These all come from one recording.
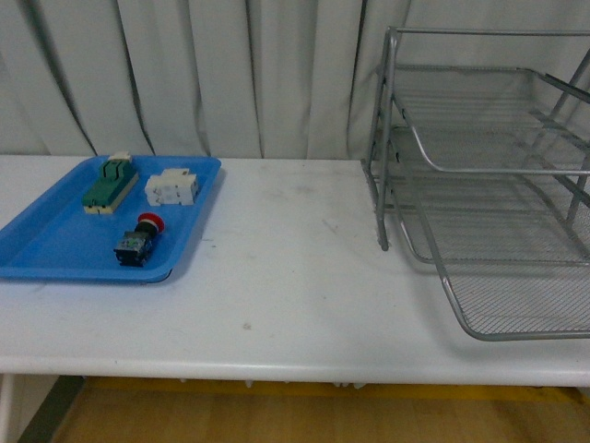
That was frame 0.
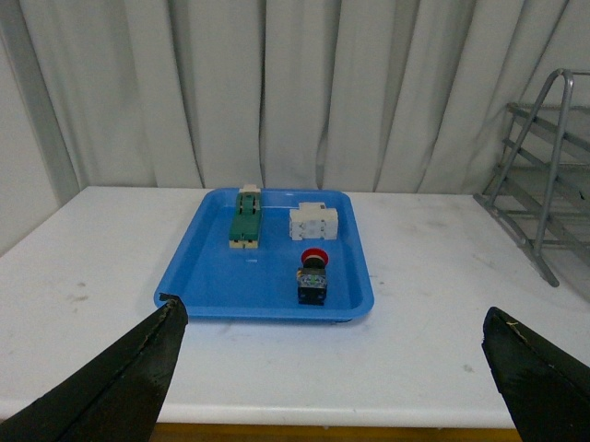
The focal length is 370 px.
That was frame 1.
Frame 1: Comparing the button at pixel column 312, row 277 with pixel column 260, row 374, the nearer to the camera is pixel column 260, row 374.
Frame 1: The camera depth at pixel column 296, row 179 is 28.7 in.
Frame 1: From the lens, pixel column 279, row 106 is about 25.5 in away.
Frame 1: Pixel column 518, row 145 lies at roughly 23.6 in from the camera.
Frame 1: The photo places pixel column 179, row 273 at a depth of 19.0 in.
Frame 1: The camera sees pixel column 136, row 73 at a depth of 24.5 in.
